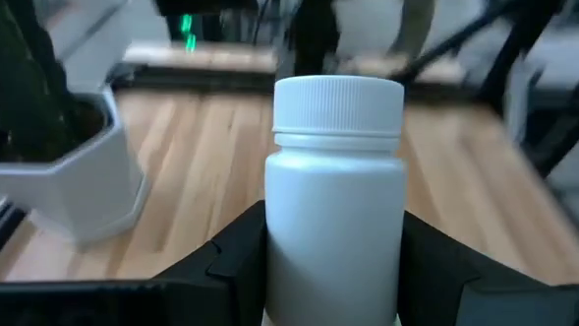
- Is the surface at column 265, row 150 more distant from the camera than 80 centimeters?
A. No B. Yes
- A
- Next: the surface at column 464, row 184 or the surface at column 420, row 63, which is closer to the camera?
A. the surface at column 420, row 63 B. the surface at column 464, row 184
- B
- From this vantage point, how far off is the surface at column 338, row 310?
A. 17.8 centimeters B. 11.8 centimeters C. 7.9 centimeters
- C
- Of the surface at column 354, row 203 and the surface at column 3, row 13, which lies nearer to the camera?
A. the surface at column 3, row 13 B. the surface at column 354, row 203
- B
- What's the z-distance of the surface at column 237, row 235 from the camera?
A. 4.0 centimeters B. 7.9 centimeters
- B
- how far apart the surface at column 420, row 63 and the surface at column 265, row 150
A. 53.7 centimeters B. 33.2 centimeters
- B
